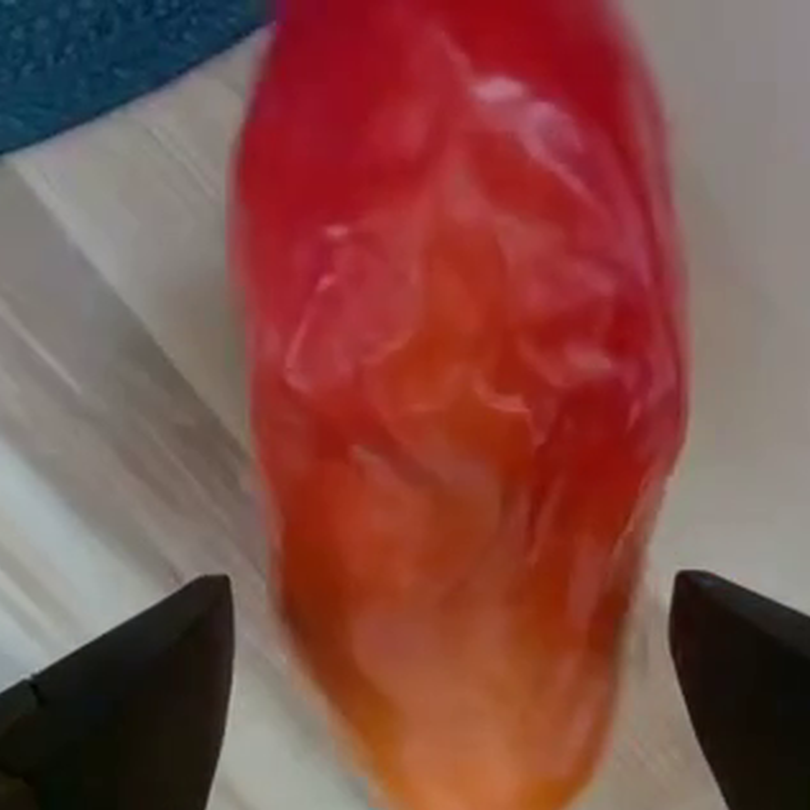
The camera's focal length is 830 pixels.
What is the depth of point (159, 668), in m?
0.079
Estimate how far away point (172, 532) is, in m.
0.155
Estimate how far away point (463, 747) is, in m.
0.114
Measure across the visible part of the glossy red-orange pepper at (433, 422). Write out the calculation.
True size ≈ 5.6 cm
Endpoints: (256, 432), (682, 410)
Apparent size = √((682 - 256)² + (432 - 410)²) = 427 px
